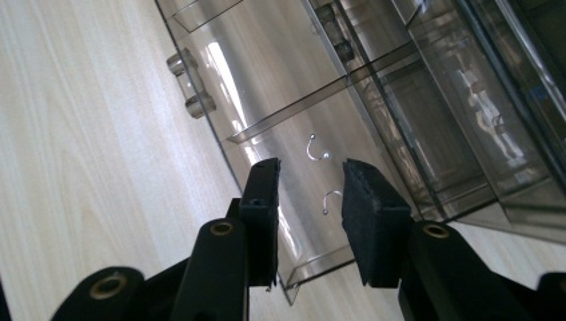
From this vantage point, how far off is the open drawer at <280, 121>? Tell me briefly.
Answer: Estimated at 0.185 m.
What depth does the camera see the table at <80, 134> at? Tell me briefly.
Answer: Around 0.196 m.
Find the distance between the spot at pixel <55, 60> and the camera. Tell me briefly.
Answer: Around 0.202 m.
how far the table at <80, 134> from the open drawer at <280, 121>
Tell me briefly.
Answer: Around 0.137 m, point to point.
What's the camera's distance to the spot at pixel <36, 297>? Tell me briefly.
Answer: About 0.188 m from the camera.
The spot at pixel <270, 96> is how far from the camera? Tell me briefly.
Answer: It's about 0.187 m away.
